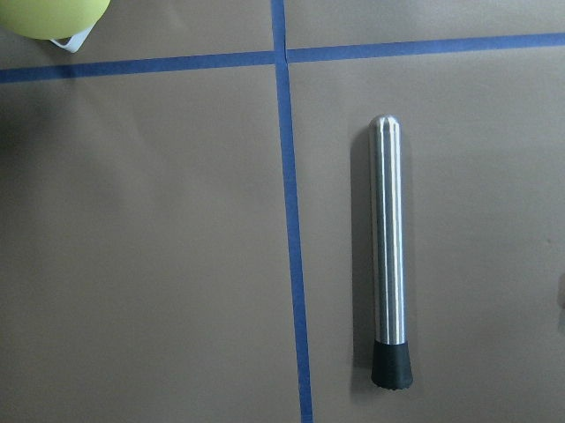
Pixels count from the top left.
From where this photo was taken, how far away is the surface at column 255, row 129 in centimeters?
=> 31.6 cm.
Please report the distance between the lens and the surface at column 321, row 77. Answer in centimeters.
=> 31.4 cm.
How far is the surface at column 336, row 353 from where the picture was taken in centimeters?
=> 33.8 cm.
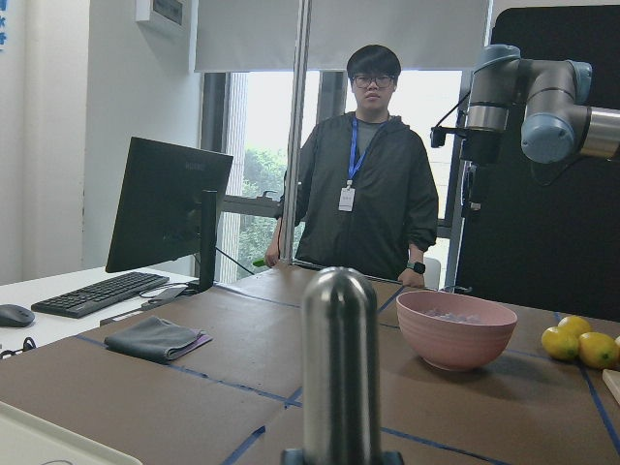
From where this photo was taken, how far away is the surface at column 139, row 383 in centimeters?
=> 60.5 cm.
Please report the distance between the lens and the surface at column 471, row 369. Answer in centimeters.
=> 74.7 cm.
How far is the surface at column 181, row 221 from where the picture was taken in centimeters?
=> 125.6 cm.
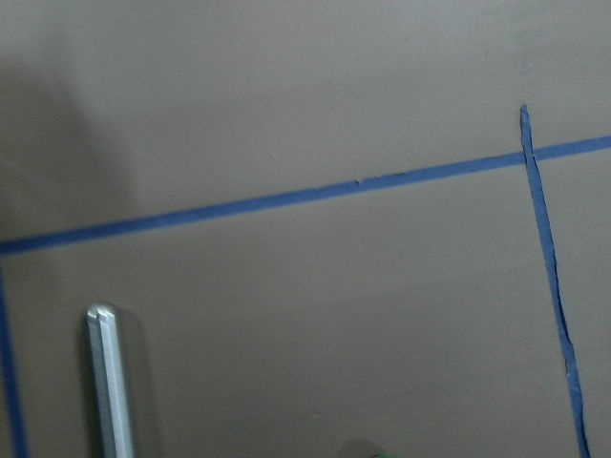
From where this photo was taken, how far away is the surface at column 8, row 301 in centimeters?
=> 29.3 cm.
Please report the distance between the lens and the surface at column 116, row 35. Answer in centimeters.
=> 30.7 cm.
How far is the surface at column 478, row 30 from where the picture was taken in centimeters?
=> 32.3 cm.
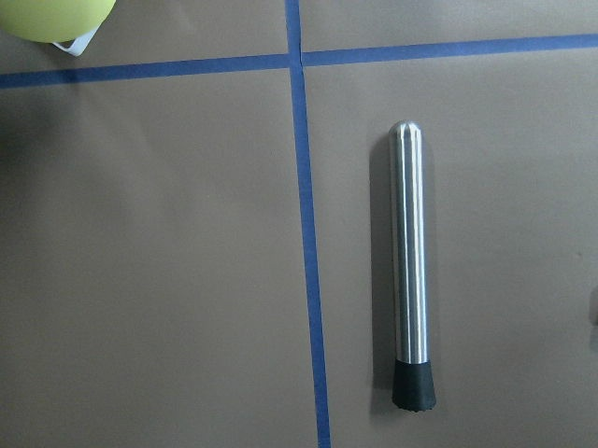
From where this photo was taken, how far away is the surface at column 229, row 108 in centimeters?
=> 31.4 cm.
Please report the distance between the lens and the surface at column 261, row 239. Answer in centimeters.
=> 32.5 cm.
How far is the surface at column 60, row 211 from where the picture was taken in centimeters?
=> 31.7 cm.
